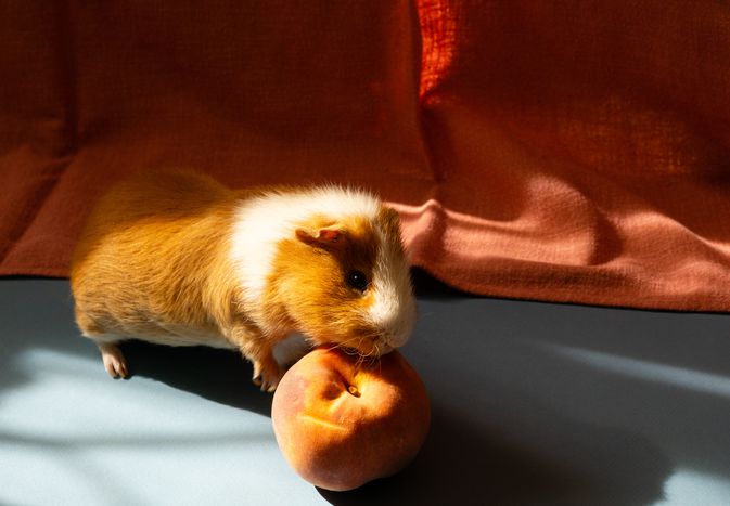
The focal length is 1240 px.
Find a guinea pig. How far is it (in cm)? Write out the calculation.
Position in the image: (240, 269)
Endpoints: (74, 262), (409, 275)
Size in pixels = √((409 − 74)² + (275 − 262)²) = 335 px
True size ≈ 17.2 cm
Depth = focal length × true size / size in pixels = 1240 × 17.2 / 335 = 63.7 cm
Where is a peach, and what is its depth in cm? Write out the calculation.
Position in the image: (349, 417)
Endpoints: (273, 426), (430, 409)
Size in pixels = √((430 − 273)² + (426 − 409)²) = 158 px
True size ≈ 7.4 cm
Depth = focal length × true size / size in pixels = 1240 × 7.4 / 158 = 58.1 cm
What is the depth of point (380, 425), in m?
0.581
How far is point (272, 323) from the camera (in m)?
0.620
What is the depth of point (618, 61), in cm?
87.6
